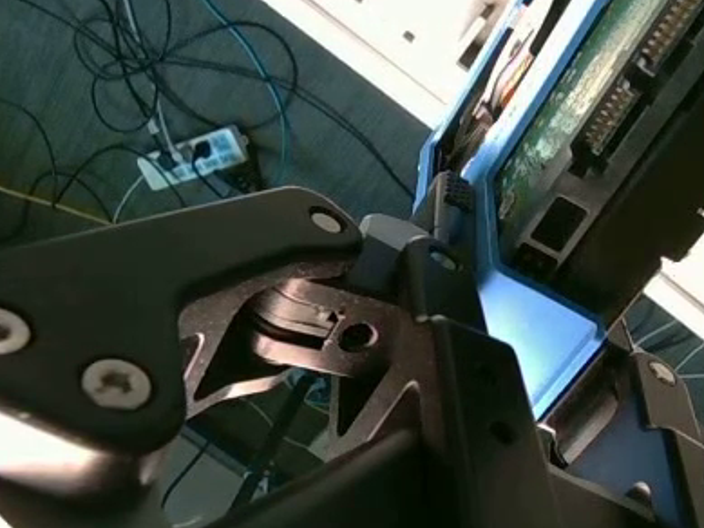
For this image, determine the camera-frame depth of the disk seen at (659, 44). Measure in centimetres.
12 cm

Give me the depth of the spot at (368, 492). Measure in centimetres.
8 cm

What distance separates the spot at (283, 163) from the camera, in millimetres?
1465 mm

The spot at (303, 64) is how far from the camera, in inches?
54 in

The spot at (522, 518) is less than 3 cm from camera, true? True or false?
false

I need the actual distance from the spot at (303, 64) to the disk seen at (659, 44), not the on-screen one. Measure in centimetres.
129 cm

